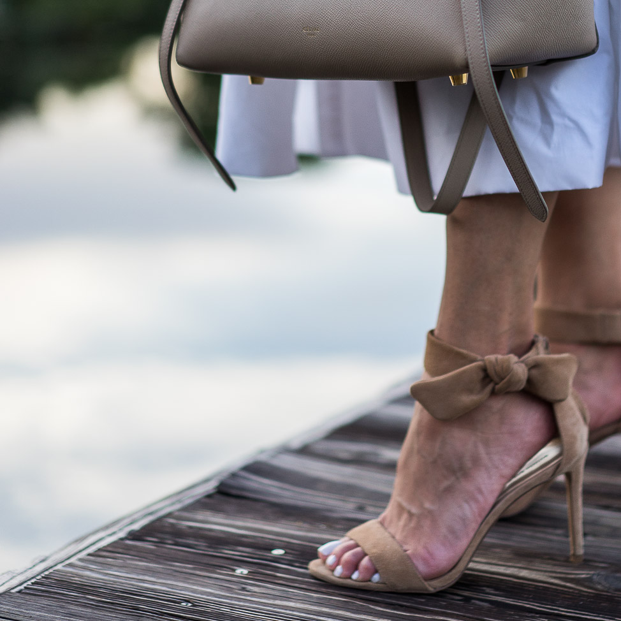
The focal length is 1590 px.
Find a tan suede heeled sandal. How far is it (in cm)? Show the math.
Pixel: (460, 399)
Edge pixels: (379, 590), (563, 353)
Size in the image = sqrt((563 - 379)**2 + (590 - 353)**2) = 300 px
Physical size ~ 21.5 cm
Distance = focal length * physical size / size in the image = 1590 * 21.5 / 300 = 114.0 cm
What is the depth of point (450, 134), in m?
1.138
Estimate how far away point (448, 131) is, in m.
1.138
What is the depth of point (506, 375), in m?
1.127
